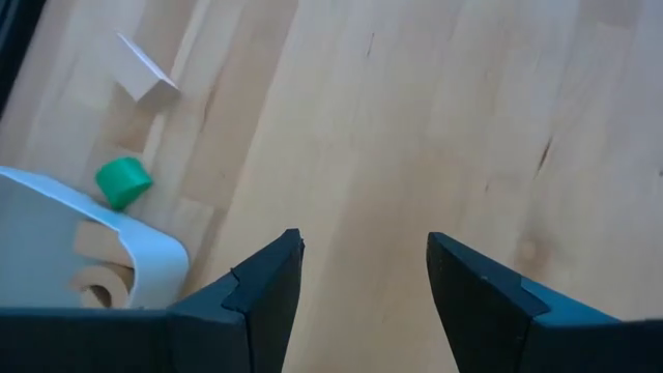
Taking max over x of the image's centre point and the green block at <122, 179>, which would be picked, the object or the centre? the centre
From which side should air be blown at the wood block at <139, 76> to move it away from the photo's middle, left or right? right
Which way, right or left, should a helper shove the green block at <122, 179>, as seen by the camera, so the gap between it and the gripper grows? left
